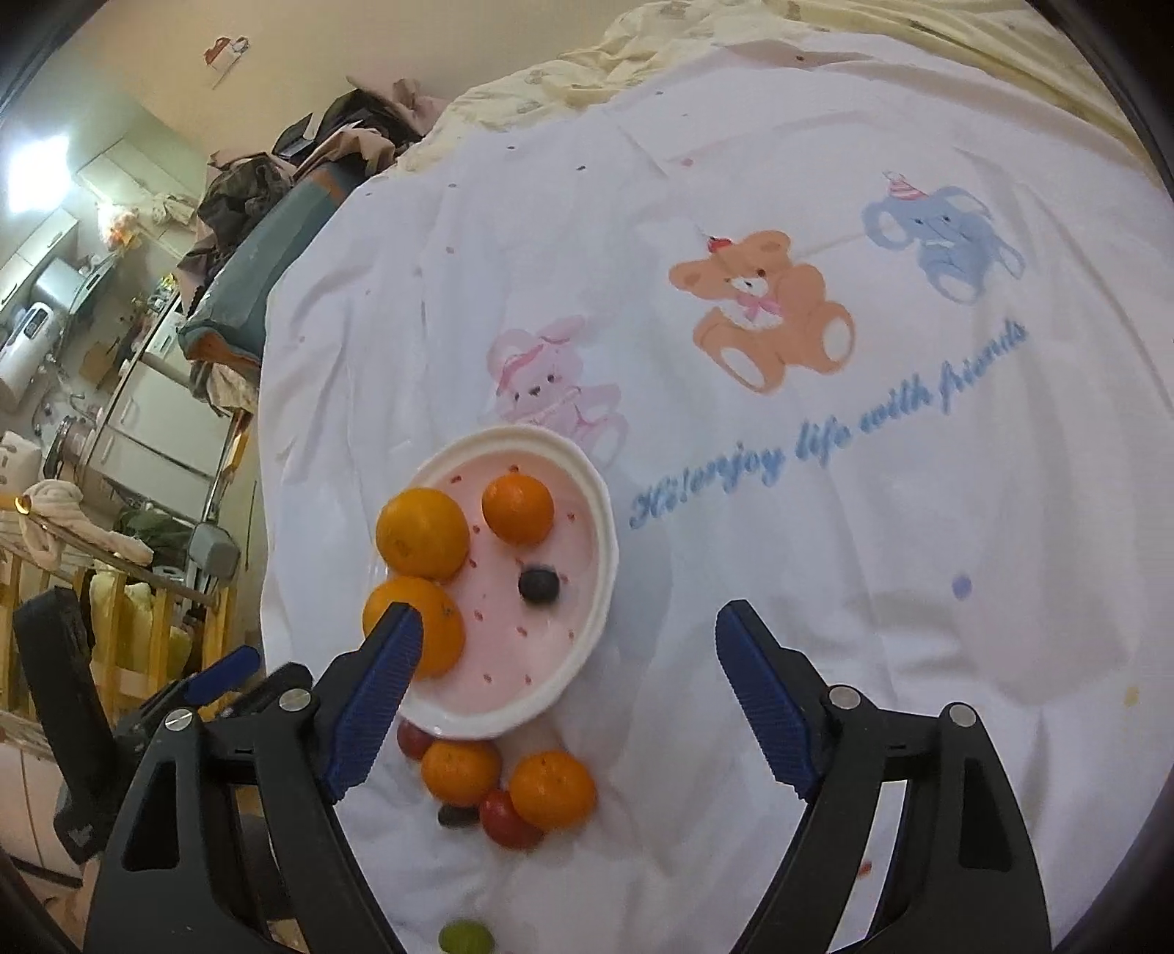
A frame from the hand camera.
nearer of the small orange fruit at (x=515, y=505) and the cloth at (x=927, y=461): the cloth
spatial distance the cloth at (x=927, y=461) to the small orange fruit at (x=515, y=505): 8.8 inches
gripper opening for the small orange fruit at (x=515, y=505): 1.6 inches
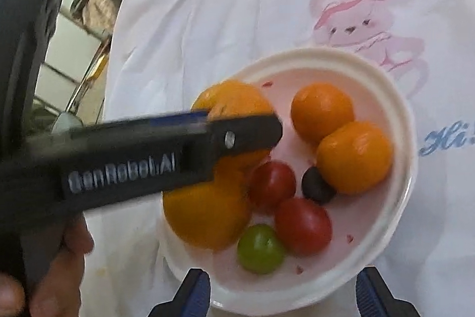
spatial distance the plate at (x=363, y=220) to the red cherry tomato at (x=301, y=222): 1.4 inches
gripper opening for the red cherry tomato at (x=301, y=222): 1.3 inches
